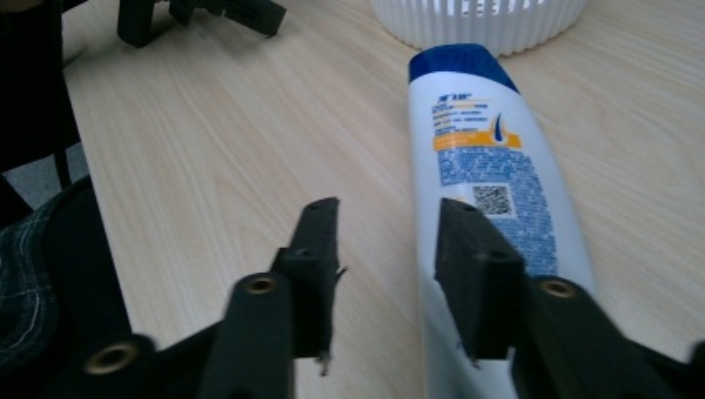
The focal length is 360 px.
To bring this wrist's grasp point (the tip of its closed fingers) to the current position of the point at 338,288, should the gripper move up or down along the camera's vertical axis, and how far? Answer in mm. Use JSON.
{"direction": "down", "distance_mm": 33}

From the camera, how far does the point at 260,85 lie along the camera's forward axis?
255 mm

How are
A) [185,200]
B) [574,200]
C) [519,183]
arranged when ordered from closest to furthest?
[519,183], [574,200], [185,200]

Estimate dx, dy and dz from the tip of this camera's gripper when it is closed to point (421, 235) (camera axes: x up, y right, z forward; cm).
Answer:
(-0.7, 1.8, 2.7)

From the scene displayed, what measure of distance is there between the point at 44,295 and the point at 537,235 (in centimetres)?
31.4

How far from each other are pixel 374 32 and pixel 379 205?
0.148 metres

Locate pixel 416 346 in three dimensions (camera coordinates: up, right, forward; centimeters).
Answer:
(-5.8, 2.5, 14.2)

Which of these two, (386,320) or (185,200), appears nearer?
(386,320)

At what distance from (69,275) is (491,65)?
30.4 cm

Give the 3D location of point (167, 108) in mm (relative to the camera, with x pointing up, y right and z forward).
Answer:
(66, -134, 262)

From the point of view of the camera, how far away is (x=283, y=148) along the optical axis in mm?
216

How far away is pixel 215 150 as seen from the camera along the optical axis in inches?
8.94

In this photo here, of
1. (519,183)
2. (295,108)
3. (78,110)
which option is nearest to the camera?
(519,183)

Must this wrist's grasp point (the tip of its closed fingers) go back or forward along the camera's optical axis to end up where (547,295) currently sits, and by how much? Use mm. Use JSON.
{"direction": "back", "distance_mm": 47}

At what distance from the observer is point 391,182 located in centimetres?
18.7

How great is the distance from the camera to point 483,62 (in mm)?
172

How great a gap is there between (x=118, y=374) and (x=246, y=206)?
15.0cm

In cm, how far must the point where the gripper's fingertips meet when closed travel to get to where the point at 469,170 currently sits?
4.8

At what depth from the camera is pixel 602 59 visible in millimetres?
204

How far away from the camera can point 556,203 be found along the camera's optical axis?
13.5 centimetres

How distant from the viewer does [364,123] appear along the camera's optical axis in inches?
8.41

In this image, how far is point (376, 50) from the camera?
0.818 ft

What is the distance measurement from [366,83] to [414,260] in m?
0.126

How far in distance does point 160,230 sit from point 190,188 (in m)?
0.029

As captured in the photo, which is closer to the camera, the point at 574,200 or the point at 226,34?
the point at 574,200

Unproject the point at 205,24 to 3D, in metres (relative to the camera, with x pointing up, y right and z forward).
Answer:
(0.157, -0.131, 0.321)

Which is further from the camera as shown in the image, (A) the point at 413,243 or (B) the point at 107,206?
(B) the point at 107,206
